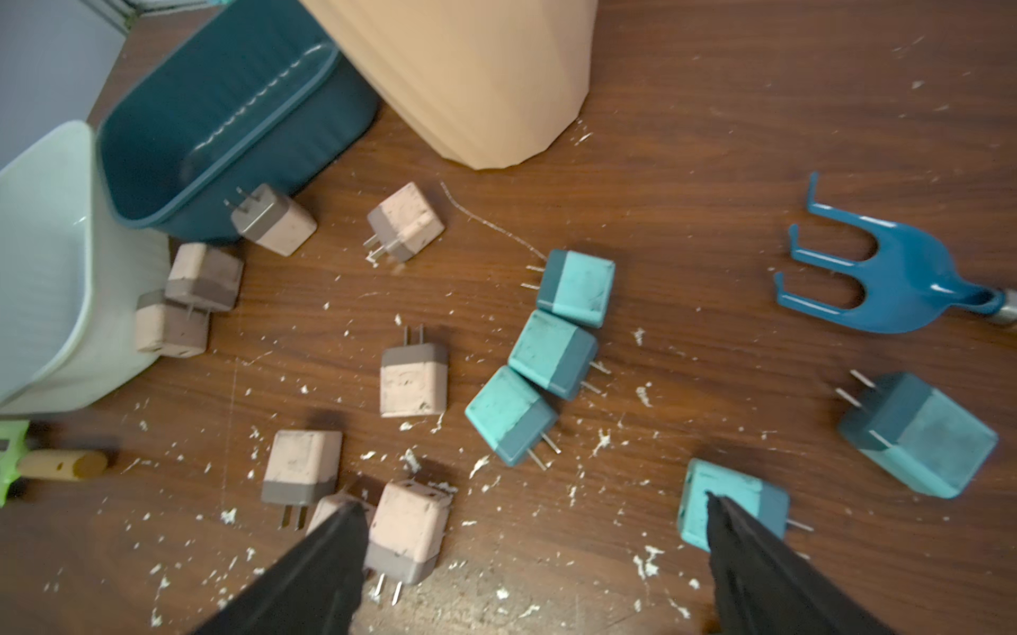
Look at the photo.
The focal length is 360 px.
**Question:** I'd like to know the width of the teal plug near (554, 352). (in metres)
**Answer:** 0.048 m

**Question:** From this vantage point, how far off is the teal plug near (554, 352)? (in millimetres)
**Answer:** 226 mm

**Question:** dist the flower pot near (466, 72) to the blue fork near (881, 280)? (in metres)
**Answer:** 0.274 m

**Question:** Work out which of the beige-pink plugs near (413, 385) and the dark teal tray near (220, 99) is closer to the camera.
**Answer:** The beige-pink plugs

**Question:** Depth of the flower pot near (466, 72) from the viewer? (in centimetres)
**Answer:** 20.7 cm

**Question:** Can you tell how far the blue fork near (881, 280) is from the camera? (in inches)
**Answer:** 8.5 in

